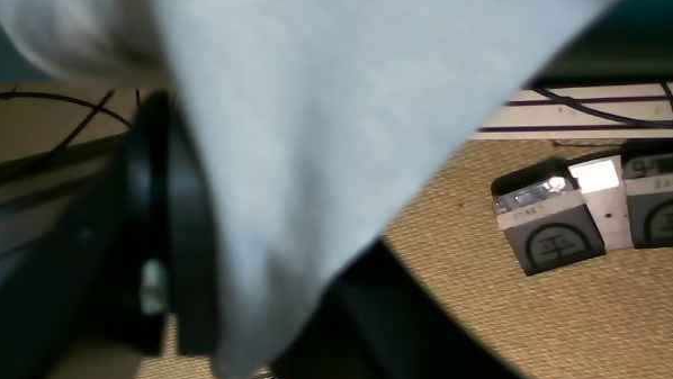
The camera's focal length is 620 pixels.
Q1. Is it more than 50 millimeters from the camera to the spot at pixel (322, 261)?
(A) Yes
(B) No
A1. A

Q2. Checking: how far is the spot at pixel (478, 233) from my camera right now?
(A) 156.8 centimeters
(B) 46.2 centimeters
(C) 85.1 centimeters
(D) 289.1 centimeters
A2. C

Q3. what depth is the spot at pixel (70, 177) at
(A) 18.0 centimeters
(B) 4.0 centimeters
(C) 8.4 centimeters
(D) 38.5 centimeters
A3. D

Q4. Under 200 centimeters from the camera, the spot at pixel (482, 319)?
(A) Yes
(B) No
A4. A

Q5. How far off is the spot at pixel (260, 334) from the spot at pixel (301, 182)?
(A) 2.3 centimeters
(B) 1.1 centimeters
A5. A

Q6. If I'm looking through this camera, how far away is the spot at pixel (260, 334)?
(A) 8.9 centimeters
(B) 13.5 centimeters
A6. A

